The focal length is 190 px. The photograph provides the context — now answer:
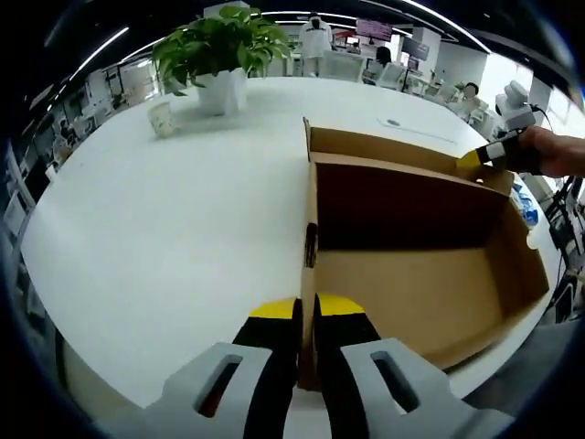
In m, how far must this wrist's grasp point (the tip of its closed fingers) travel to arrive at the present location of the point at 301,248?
0.08

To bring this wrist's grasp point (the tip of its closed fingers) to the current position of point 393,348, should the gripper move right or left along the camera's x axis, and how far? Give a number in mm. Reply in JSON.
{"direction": "right", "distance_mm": 37}

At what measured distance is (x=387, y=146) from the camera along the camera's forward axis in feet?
0.94

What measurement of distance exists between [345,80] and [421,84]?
252.4 centimetres

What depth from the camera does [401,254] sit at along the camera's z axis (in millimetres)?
191

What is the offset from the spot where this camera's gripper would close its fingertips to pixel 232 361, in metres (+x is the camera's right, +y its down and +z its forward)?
(-0.023, 0.006, -0.070)

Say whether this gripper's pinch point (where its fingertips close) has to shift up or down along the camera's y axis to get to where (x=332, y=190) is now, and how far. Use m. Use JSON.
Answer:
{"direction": "up", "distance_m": 0.070}

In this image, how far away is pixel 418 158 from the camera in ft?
0.95

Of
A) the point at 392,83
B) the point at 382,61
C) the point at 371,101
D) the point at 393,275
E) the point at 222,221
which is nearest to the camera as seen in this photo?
the point at 393,275

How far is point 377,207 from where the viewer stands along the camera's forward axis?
0.18 meters

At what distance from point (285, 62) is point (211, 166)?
3.17 metres

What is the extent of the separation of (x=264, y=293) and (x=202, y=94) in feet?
1.64

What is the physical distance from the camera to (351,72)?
1.61 metres

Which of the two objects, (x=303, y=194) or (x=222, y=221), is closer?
(x=222, y=221)

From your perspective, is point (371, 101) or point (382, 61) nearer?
point (371, 101)

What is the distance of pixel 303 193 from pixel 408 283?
0.17 meters

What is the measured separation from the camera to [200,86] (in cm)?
34.8

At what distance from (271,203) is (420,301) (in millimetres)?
207

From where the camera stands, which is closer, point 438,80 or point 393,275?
point 393,275

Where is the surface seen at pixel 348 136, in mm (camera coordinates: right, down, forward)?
(76, -119, 284)

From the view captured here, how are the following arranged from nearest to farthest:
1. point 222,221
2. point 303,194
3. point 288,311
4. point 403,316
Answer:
1. point 288,311
2. point 403,316
3. point 222,221
4. point 303,194

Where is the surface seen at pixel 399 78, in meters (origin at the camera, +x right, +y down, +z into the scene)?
(1.464, -1.981, 2.079)

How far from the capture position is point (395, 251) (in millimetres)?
194

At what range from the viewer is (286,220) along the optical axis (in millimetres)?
225

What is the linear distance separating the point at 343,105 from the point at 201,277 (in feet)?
1.88

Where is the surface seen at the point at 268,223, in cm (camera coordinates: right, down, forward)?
(-3.7, 1.3, 22.2)

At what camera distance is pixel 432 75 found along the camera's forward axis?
231.2 cm
